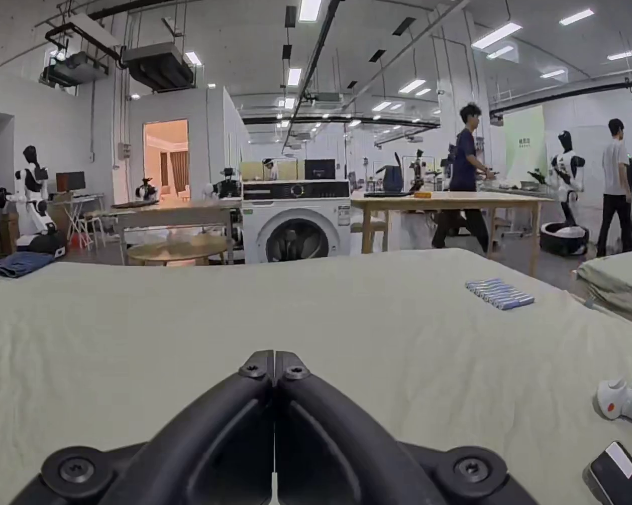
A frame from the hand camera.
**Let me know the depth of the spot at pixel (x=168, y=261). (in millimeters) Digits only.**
1566

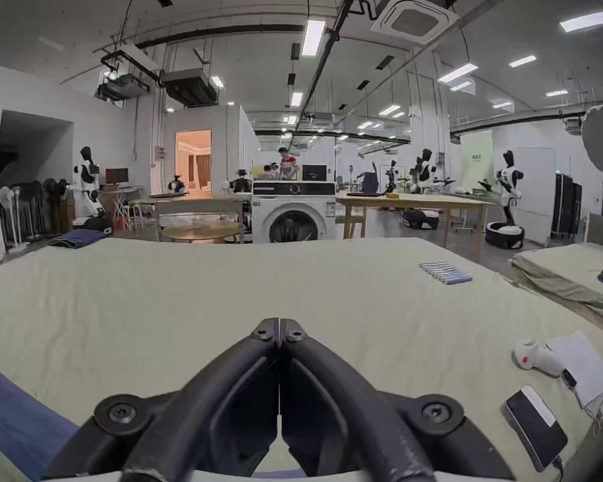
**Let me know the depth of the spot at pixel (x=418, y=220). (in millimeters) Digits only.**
3880

